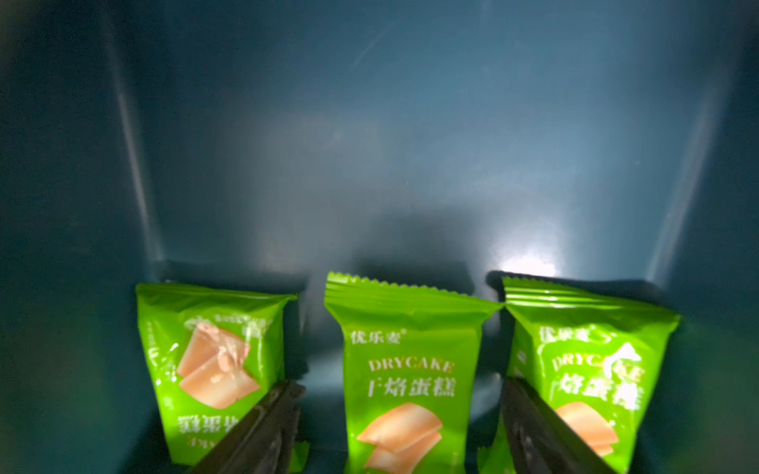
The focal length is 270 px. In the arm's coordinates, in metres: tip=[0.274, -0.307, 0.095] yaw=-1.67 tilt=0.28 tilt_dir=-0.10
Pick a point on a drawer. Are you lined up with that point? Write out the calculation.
Drawer: at (410, 143)
Where the gripper would land: (390, 387)
Offset right in the image ≈ 0.007 m
Offset up in the image ≈ 0.080 m
Image right, in the arm's axes = (cos(yaw), sin(yaw)) = (cos(-1.67), sin(-1.67)) = (-0.099, -0.995)
Image up, in the arm's axes = (-sin(yaw), cos(yaw)) = (0.995, -0.099)
Move = offset right × image right + offset up × image up = 0.007 × (-0.099, -0.995) + 0.080 × (0.995, -0.099) = (0.079, -0.015) m
Target = tip + move = (0.274, -0.307) + (0.079, -0.015) = (0.353, -0.322) m
Distance to move = √(0.079² + (-0.015)²) = 0.080 m
Lined up (within 0.02 m)? 0.080 ≥ 0.02, so no
